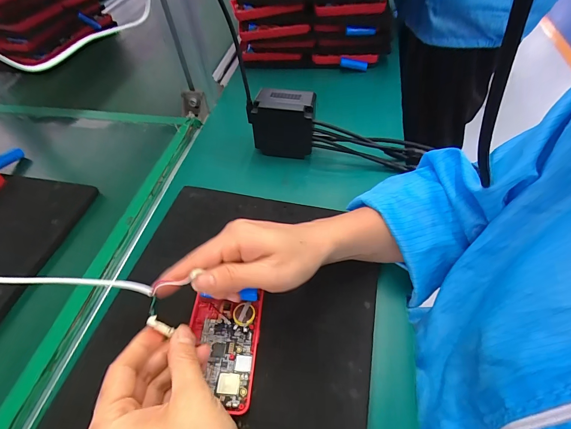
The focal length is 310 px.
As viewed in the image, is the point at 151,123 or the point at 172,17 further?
the point at 151,123

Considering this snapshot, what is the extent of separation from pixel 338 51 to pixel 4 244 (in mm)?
577

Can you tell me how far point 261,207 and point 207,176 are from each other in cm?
11.8

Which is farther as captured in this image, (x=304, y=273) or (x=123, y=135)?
(x=123, y=135)

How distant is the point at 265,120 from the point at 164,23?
0.20 m

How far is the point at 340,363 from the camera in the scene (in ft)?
0.85

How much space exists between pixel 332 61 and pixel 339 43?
3.2 centimetres

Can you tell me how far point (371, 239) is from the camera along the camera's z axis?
27.5 cm

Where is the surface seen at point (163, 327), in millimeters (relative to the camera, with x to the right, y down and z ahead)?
(-83, 77, 209)

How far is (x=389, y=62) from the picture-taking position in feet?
1.92

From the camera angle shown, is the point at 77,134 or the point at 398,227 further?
the point at 77,134

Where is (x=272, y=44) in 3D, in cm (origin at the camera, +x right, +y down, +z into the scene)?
(-2.3, -30.1, 54.3)

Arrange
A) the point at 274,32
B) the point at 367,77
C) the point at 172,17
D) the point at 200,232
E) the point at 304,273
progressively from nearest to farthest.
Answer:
the point at 304,273, the point at 200,232, the point at 172,17, the point at 274,32, the point at 367,77

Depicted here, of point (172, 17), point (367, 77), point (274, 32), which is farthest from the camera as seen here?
point (367, 77)

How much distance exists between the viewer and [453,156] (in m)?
0.29

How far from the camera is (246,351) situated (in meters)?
0.26

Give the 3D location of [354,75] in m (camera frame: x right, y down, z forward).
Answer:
(0.131, -0.263, 0.580)

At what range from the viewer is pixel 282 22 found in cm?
50.8

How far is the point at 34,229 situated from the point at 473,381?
17.89 inches

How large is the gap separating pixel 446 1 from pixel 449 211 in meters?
0.47

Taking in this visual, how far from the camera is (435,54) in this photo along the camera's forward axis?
60.4 cm

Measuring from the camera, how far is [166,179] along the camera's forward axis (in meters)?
0.41

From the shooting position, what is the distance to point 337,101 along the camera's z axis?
0.65m
